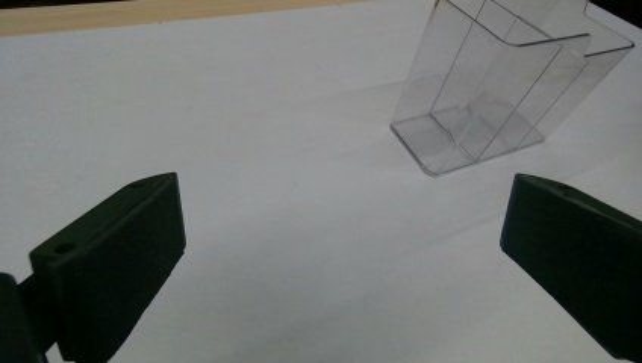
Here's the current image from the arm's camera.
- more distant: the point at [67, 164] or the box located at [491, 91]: The point at [67, 164]
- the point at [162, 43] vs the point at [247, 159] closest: The point at [247, 159]
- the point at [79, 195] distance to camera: 0.19 meters
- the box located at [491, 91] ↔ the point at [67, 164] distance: 0.26 meters
